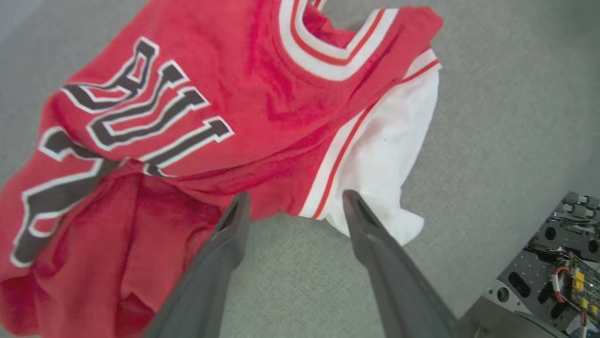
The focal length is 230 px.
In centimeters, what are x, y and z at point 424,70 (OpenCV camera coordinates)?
(9.8, -7.2, 17.9)

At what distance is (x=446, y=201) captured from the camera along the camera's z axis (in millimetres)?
200

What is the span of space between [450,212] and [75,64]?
36.5 centimetres

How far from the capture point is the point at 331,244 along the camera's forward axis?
0.188 meters

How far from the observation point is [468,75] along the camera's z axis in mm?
207

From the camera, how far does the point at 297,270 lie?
0.607 feet

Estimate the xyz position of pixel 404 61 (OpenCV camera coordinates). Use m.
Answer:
(0.079, -0.076, 0.173)

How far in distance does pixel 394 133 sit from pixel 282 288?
5.82 inches

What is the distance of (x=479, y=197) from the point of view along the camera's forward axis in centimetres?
20.3

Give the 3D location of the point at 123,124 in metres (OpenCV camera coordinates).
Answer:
(-0.115, -0.025, 0.147)

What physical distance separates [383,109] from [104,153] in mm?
196

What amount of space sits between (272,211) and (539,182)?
254 millimetres

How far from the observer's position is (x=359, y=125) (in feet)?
0.578

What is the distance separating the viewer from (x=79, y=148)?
14.3cm

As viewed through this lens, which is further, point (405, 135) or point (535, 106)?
point (535, 106)

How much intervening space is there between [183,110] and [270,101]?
0.188 ft

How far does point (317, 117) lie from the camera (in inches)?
6.52

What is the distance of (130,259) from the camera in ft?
0.535

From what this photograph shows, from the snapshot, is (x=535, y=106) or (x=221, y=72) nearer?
(x=221, y=72)

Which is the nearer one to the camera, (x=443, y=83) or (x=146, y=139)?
(x=146, y=139)

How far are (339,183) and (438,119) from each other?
113mm
